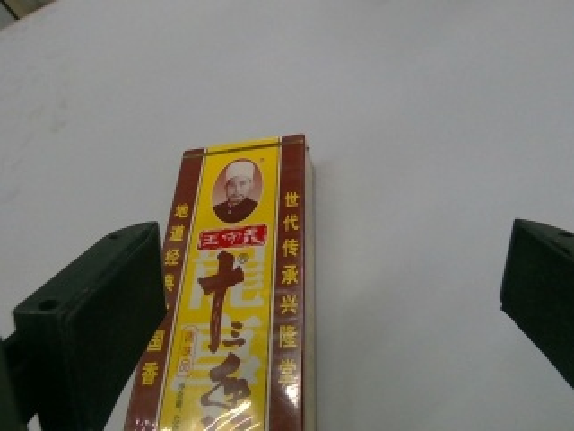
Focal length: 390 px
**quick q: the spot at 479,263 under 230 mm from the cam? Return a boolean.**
true

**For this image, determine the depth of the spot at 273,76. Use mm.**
Estimated at 233 mm.

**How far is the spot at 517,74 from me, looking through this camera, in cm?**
It's 19.2 cm away.

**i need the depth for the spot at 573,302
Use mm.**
Roughly 73 mm.

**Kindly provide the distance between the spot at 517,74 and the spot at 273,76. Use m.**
Around 0.131 m, point to point.

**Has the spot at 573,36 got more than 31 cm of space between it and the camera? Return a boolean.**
false

